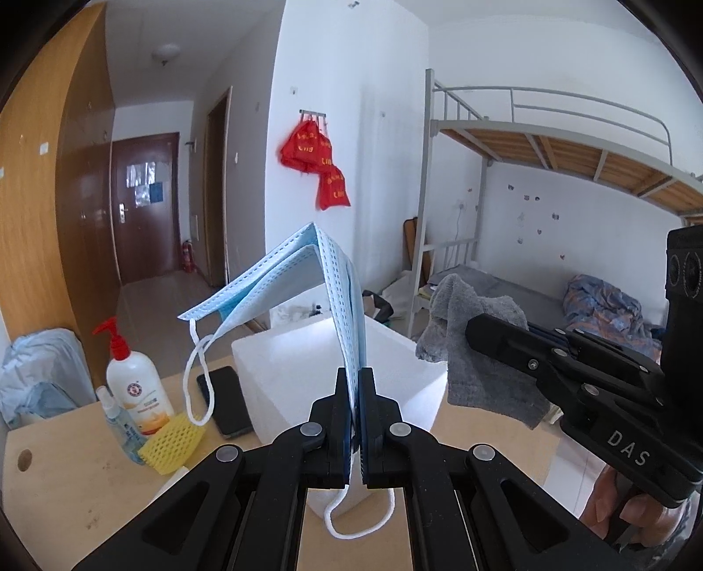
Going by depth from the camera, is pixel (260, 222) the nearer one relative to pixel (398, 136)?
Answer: Yes
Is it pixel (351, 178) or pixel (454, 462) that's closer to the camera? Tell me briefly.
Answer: Looks like pixel (454, 462).
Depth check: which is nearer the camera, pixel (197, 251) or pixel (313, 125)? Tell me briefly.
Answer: Pixel (313, 125) sits closer.
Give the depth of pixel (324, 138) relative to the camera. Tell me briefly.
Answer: Maybe 1.40 metres.
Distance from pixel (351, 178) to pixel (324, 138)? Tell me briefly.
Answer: Somewhere around 0.40 metres.
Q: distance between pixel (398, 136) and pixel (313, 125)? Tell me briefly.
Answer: 0.89 metres or so.
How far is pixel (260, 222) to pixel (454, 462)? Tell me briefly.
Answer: approx 1.63 metres
